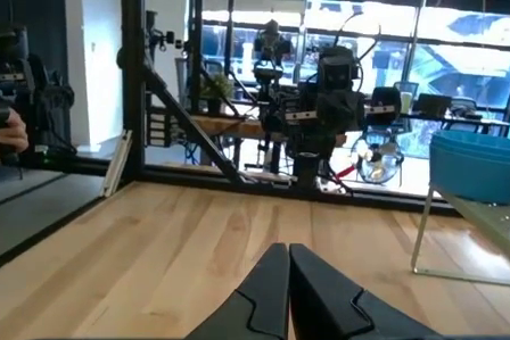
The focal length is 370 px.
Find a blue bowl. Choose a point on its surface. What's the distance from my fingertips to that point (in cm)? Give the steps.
Where the fingertips would meet: at (296, 264), depth ≈ 10.9 cm
Blue bowl: at (484, 180), depth ≈ 37.3 cm
Ahead = object depth - fingertip depth = 37.3 - 10.9 = 26.4 cm
Right of the fingertips ≈ 21.6 cm
Down from the fingertips ≈ -4.0 cm
Distance = √(ahead² + right² + down²) = √(26.4² + 21.6² + (-4.0)²) = 34.3 cm
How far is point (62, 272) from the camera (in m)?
0.437
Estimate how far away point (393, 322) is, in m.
0.063
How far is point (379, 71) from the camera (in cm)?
447.7
